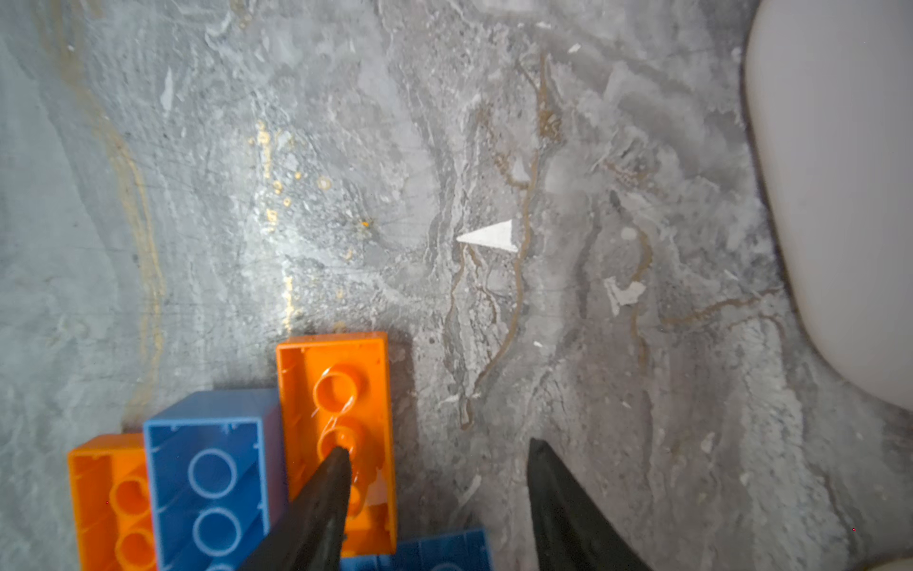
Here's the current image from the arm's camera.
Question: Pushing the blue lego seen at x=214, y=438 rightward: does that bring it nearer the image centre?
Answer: Yes.

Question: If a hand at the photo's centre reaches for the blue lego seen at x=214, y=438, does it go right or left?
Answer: Left.

